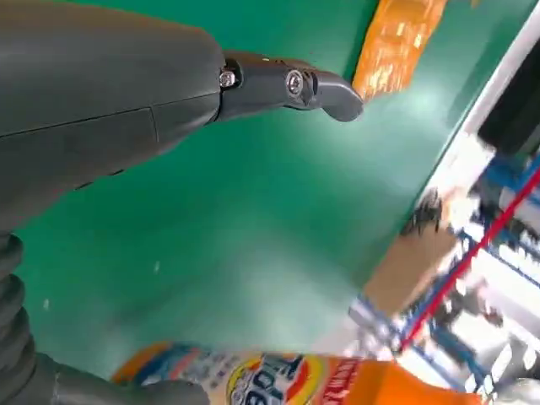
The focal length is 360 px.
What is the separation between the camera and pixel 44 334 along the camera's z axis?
1.003ft

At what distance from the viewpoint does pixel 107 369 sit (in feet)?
1.340

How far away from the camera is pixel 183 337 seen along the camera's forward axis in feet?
1.607

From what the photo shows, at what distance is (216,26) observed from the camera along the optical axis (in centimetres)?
24.4
